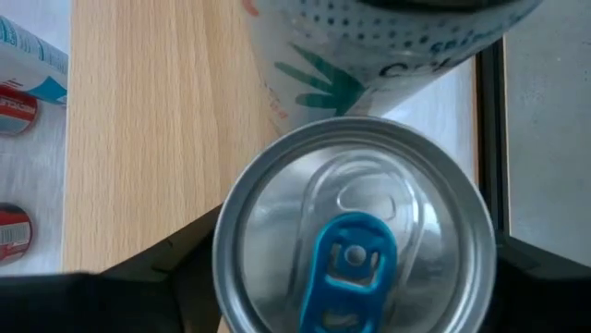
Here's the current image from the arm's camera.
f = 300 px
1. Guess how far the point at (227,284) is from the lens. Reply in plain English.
It's about 6.7 cm away.
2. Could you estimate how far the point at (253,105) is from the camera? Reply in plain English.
The camera is 19.7 cm from the point at (253,105).
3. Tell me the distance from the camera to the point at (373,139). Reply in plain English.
7.2 cm or so.
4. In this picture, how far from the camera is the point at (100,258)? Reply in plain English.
Estimated at 18.8 cm.
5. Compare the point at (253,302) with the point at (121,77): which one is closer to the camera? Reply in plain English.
Should be the point at (253,302).
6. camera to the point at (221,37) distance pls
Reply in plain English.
Its depth is about 20.0 cm.
